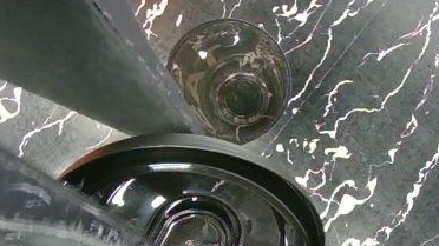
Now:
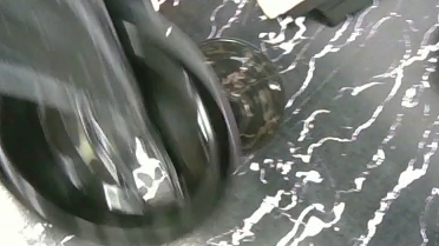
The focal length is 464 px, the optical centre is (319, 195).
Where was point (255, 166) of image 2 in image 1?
[280, 147]
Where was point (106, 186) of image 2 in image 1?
hidden
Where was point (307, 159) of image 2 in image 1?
[334, 134]
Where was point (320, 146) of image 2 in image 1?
[346, 119]
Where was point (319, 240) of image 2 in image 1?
[353, 218]
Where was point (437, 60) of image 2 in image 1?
out of view
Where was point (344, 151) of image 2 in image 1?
[372, 122]
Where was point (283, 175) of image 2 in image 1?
[310, 154]
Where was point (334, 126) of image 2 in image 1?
[360, 96]
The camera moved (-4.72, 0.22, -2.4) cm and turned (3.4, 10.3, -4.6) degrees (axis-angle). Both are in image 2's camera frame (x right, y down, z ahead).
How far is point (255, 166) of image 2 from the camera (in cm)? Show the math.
In image 1: (280, 147)
Lens distortion: small
Without the rotation = (280, 147) rotated by (-3.4, -10.3, 4.6) degrees = (197, 167)
Shift in x = 197 − 255 = -58 px
Pixels from centre = 197 − 319 = -122 px
Depth = (focal length × move right − pixels from centre × move ahead) ÷ shift = (464 × (-4.72) − (-122) × (-2.4)) ÷ (-58) = (-2190.08 − 292.8) ÷ (-58) = -2482.88 ÷ (-58) = 42.8 cm
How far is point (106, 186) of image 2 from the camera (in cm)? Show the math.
In image 1: hidden, so can't triangulate
Depth by eye ≈ 16.6 cm
